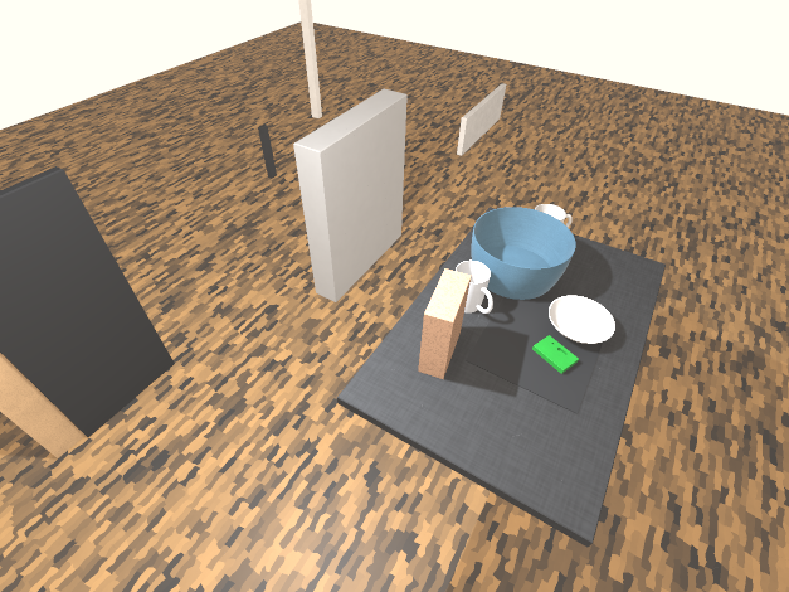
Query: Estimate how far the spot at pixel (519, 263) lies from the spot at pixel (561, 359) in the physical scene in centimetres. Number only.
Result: 32
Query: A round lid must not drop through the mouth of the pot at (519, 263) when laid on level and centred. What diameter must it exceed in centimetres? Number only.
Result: 24
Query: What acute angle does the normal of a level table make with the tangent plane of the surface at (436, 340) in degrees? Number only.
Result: 0
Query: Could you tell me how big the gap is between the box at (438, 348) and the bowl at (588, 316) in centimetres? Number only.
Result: 20
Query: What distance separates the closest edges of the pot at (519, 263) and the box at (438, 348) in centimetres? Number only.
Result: 15
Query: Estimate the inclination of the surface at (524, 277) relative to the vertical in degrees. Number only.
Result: 4
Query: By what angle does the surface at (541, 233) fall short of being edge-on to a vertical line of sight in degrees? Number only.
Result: 8
